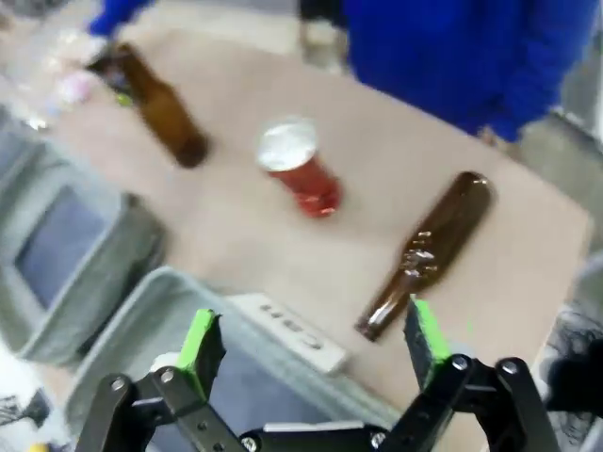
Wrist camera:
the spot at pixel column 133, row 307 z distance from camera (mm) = 286
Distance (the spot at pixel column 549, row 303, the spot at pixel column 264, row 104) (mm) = 438
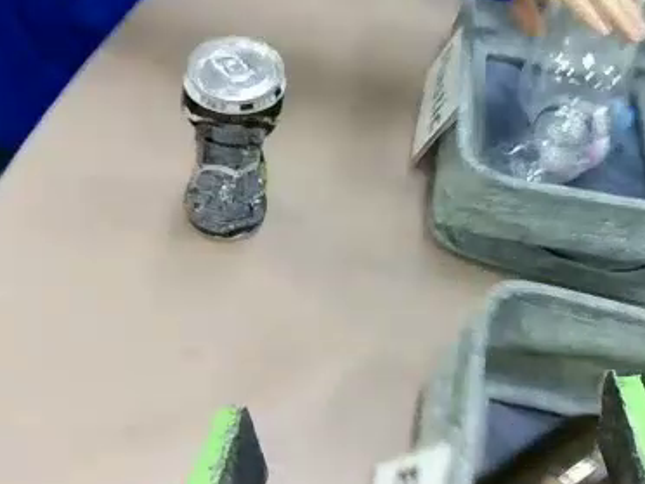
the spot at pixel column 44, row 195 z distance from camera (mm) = 425
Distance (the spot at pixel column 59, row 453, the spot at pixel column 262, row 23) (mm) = 423
